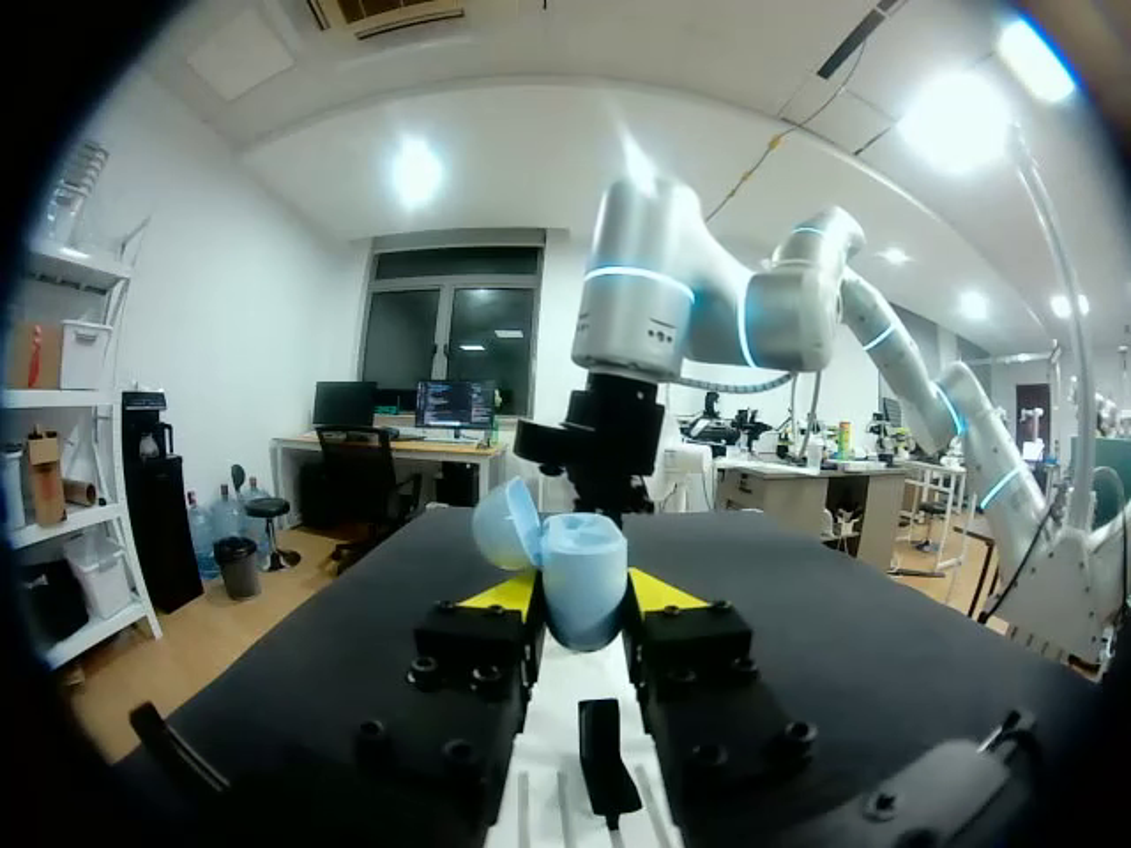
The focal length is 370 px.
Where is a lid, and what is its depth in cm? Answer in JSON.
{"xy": [504, 525], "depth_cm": 11.6}
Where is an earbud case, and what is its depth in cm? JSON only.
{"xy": [580, 569], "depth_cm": 11.0}
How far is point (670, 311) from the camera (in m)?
0.278
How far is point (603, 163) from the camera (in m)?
1.809
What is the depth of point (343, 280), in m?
2.516
